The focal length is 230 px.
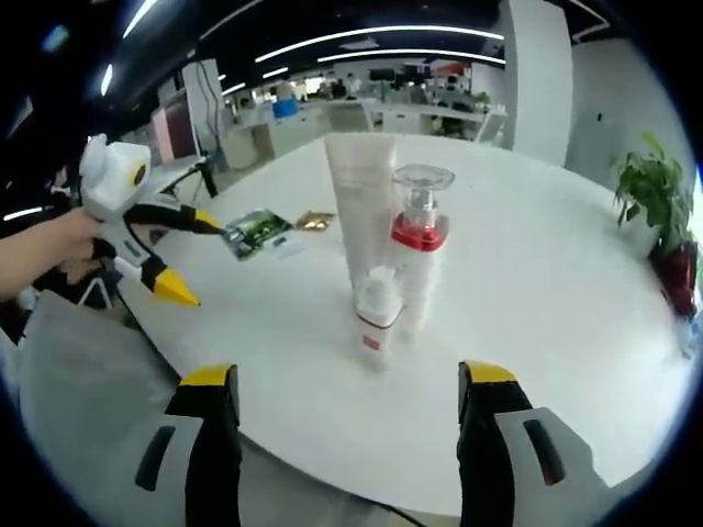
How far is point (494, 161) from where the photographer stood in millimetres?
637

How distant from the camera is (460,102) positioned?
2168mm

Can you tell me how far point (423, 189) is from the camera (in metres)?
0.135

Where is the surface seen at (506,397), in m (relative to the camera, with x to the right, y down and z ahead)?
(0.064, 0.054, 0.066)

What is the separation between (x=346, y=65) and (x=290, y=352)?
563.9 cm

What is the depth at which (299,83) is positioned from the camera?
3969 millimetres

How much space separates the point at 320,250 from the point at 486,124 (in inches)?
65.43

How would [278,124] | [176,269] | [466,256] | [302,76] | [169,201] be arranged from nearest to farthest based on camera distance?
[169,201]
[466,256]
[176,269]
[278,124]
[302,76]

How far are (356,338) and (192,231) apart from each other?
24.1cm

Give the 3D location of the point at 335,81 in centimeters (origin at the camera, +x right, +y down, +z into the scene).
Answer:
(-27.3, -407.9, 400.6)

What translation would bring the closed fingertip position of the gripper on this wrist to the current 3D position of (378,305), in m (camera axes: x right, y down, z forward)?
(0.009, -0.028, 0.022)

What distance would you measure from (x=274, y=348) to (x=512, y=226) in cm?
44.3

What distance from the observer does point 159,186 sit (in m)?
0.469

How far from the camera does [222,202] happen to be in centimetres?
58.0

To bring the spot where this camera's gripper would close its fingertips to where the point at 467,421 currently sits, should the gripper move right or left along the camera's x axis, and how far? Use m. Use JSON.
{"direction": "right", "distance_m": 0.037}

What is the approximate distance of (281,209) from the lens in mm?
484

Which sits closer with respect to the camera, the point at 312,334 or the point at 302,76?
the point at 312,334

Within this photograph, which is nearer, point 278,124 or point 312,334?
point 312,334

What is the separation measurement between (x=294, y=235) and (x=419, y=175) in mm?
294

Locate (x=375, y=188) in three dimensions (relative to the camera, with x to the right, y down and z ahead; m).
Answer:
(0.021, -0.058, 0.169)

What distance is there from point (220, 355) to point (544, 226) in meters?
0.599

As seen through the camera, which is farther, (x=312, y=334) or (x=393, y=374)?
(x=312, y=334)

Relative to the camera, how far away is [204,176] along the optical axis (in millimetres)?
707

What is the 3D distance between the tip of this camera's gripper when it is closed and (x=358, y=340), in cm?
11.4

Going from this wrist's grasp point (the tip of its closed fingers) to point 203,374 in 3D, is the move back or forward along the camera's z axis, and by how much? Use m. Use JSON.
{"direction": "back", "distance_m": 0.042}

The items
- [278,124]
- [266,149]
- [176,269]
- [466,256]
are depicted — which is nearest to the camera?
[466,256]

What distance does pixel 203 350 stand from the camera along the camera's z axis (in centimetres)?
24.0
